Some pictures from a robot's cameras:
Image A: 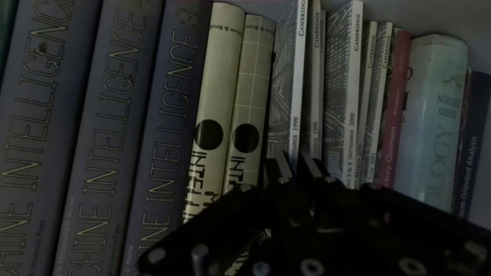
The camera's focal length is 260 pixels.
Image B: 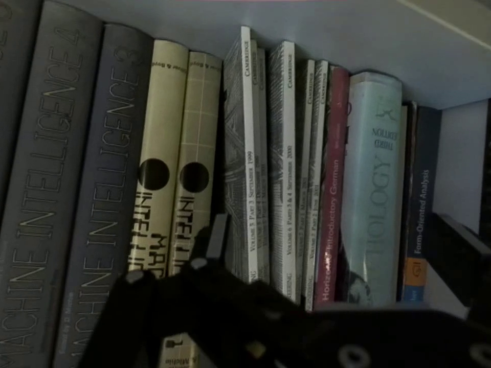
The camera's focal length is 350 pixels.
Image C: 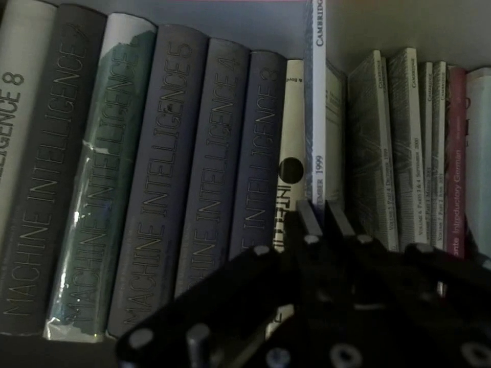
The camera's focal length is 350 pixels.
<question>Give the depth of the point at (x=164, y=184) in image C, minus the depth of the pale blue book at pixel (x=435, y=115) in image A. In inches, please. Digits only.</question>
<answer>3.8</answer>
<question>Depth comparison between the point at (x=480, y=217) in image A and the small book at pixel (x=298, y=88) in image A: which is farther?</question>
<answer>point at (x=480, y=217) in image A</answer>
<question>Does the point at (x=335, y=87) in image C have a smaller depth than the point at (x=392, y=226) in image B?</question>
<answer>no</answer>
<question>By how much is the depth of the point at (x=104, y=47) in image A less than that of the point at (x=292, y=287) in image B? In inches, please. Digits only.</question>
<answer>2.3</answer>
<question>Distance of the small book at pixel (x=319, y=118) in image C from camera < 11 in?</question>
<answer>yes</answer>
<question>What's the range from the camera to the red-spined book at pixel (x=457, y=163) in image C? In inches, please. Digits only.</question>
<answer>10.9</answer>
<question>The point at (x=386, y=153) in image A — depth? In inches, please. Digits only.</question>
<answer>7.4</answer>
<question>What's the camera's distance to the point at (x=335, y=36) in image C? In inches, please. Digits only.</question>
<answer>10.7</answer>
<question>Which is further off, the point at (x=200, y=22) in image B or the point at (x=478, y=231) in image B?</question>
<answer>point at (x=478, y=231) in image B</answer>
